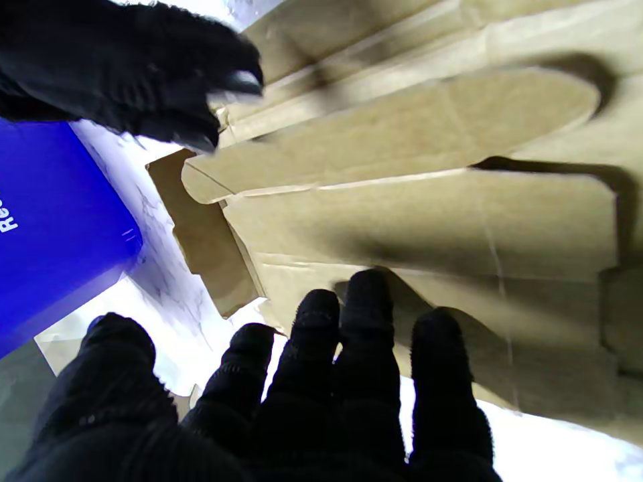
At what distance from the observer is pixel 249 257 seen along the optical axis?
0.20 m

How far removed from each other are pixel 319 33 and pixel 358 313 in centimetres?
9.0

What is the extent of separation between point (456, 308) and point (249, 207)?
96 millimetres

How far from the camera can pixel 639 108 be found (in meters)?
0.08

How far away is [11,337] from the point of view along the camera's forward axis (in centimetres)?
26.8

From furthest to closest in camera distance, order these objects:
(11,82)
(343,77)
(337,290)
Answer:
(337,290) → (343,77) → (11,82)

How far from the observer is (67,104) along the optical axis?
0.08m

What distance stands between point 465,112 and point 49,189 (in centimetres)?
30.7

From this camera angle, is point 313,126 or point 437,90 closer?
point 437,90

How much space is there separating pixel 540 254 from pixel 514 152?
28mm

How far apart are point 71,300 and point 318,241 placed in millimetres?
273

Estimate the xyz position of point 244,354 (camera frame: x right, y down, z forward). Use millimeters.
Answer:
(-29, 42, 132)

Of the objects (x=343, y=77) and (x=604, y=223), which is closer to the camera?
(x=604, y=223)

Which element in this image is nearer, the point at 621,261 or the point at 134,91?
the point at 134,91

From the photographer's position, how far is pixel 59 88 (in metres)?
0.07

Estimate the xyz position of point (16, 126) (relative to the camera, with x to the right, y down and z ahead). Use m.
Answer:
(-0.245, -0.093, 0.269)

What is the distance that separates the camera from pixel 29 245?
0.827ft

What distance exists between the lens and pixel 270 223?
0.548 ft

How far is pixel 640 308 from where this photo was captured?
0.10 metres

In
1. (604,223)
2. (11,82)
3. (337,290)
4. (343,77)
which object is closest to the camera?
(11,82)

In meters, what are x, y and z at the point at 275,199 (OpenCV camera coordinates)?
(-0.020, -0.017, 0.154)

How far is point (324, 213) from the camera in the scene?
5.64 inches

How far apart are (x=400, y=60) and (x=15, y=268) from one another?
0.29m
